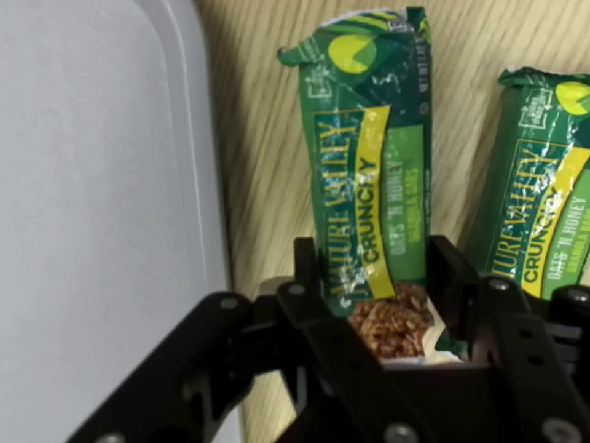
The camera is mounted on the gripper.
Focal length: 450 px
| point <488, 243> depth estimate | 0.175 m. |
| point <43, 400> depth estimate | 0.223 m. |
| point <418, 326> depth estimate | 0.153 m. |
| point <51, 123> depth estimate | 0.187 m. |
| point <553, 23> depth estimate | 0.171 m. |
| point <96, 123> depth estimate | 0.186 m. |
